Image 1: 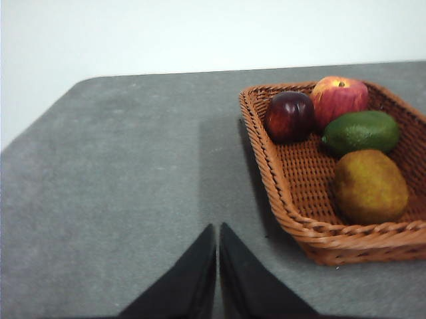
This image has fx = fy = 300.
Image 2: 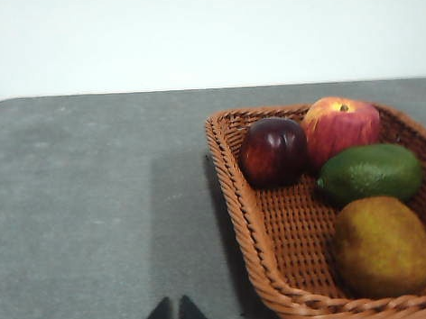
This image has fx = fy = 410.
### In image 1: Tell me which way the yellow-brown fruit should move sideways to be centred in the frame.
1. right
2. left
2

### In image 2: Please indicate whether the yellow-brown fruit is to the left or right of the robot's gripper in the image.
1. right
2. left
1

